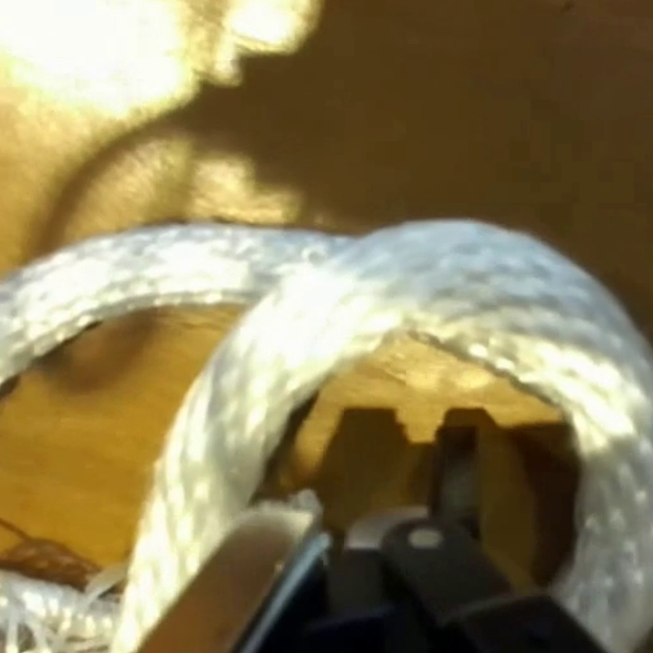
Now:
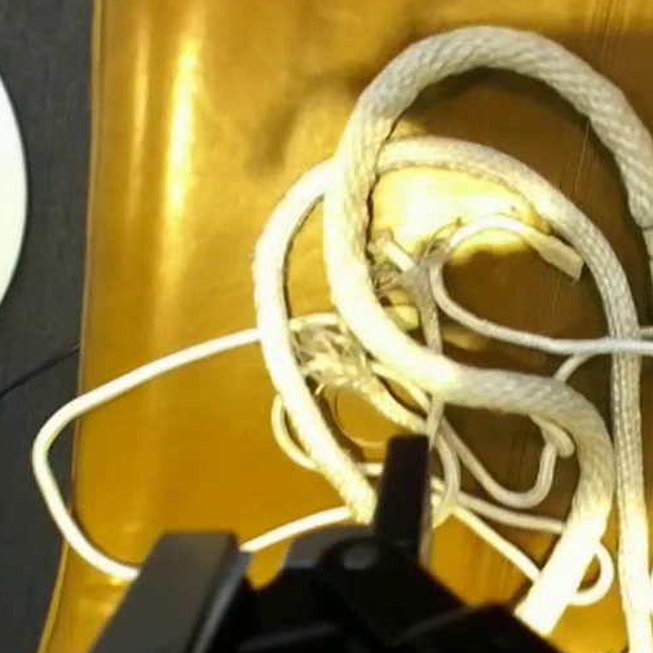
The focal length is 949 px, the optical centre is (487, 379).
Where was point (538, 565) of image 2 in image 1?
out of view
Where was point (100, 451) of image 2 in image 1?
out of view
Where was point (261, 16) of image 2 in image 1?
out of view
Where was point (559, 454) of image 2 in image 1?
out of view
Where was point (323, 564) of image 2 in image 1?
on the gripper
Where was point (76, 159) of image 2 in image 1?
hidden
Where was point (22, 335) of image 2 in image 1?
out of view
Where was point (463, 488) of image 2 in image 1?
out of view
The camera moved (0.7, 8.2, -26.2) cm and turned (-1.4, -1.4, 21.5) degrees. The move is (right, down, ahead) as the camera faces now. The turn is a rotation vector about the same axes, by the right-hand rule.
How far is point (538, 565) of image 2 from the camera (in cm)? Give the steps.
In image 1: out of view, so can't triangulate
Estimated depth ≈ 45.4 cm
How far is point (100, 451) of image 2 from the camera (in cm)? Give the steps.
In image 1: out of view, so can't triangulate
Estimated depth ≈ 45.5 cm
